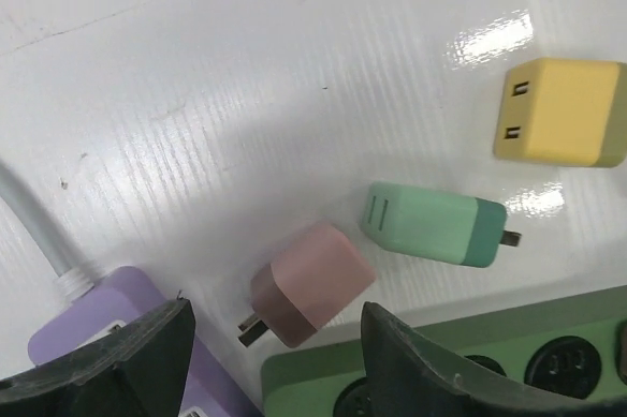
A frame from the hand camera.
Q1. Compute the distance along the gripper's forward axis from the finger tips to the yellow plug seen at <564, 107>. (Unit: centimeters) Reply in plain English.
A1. The axial distance from the jaws to the yellow plug seen at <564, 107> is 7.1 centimeters.

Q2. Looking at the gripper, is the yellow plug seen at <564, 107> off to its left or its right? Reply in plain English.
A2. To reach the yellow plug seen at <564, 107>, the hand has to go right.

